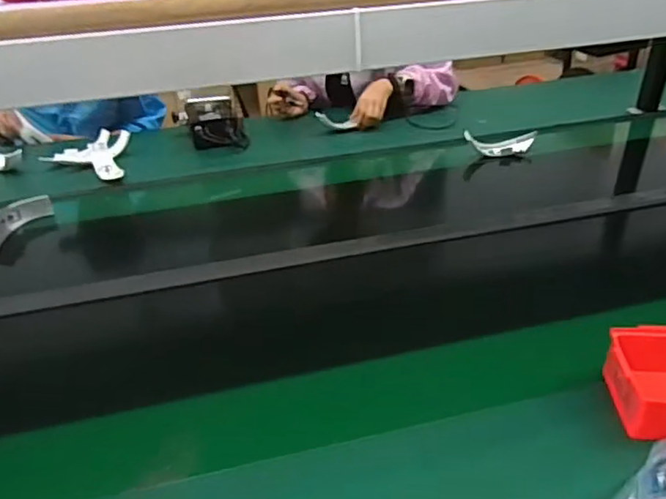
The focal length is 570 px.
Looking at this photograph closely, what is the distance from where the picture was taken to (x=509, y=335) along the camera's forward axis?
0.739m

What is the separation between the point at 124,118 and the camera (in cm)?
166.0

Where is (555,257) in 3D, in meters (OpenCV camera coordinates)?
(0.717, 0.034, 1.838)

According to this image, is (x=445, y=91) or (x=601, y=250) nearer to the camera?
(x=445, y=91)

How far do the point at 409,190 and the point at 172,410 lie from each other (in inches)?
49.57

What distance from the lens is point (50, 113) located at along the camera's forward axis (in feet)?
5.098

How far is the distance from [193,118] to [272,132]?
19.9cm

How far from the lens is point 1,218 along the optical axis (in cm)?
107.2

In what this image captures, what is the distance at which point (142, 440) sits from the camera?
2.074 ft

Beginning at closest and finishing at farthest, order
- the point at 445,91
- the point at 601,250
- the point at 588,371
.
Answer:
the point at 588,371 < the point at 445,91 < the point at 601,250

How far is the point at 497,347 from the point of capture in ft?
2.417

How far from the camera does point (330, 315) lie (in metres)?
2.114

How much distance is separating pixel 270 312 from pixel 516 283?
872 mm

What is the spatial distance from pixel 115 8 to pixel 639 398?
59.2 centimetres

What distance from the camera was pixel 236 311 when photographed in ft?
6.515

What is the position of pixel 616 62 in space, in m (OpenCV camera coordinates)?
(1.193, -0.771, 2.481)

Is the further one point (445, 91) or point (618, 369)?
point (445, 91)

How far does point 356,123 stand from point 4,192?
83.9cm

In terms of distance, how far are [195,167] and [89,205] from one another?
0.415m

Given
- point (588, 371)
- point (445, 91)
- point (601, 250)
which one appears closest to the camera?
point (588, 371)

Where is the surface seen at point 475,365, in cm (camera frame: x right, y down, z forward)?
(18.6, 15.5, 73.1)

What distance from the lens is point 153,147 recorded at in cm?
142.9

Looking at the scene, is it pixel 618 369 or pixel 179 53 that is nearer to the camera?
pixel 618 369
